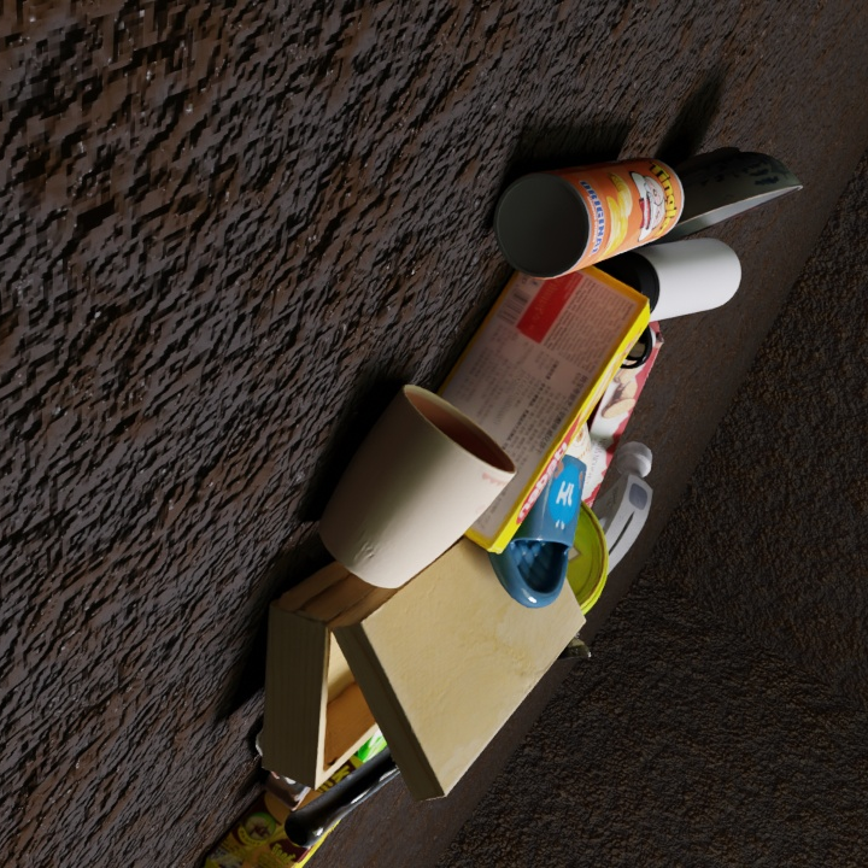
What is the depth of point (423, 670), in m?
0.71
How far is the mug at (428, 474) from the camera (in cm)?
68.0
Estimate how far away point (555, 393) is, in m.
0.73
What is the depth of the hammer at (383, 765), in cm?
96.3
